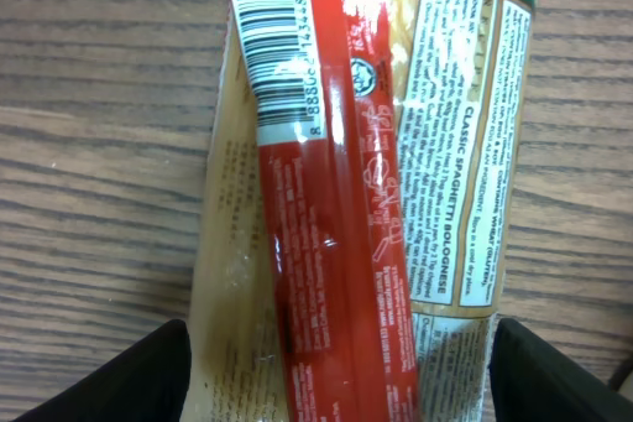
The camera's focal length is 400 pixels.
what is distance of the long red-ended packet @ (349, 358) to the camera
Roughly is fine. Around 0.08 metres
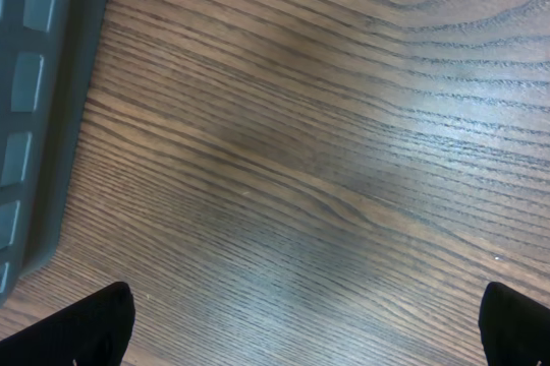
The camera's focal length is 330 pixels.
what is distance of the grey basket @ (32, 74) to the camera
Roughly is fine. Around 0.15 metres
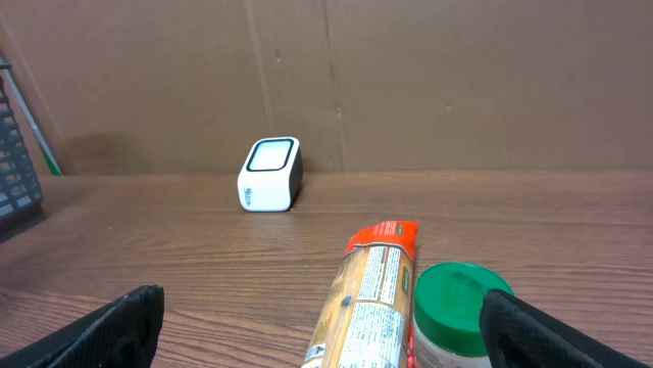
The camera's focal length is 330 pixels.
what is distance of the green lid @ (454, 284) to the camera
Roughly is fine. Around 0.24 metres
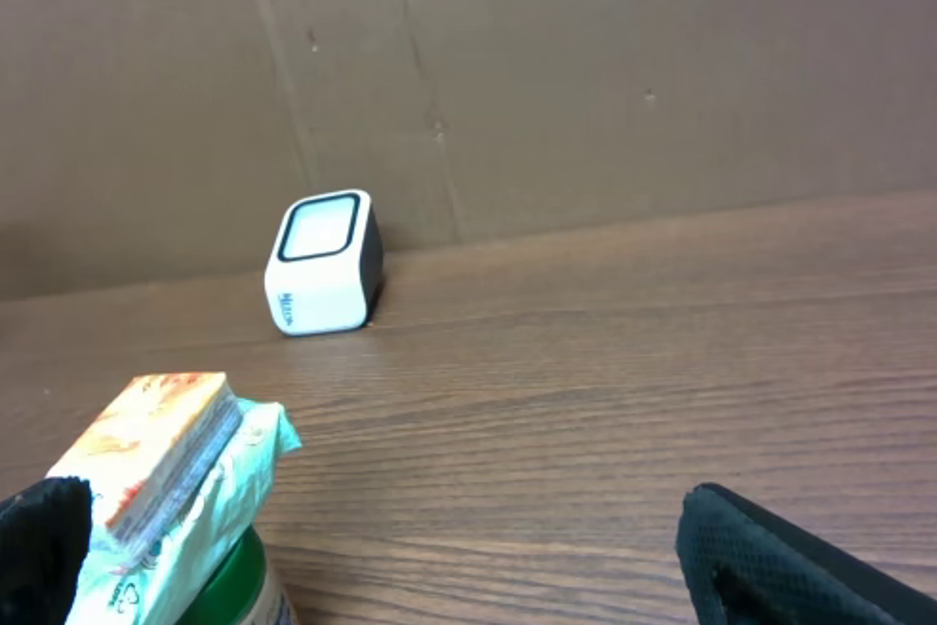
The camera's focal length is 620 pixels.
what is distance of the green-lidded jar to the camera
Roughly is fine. Around 0.23 metres
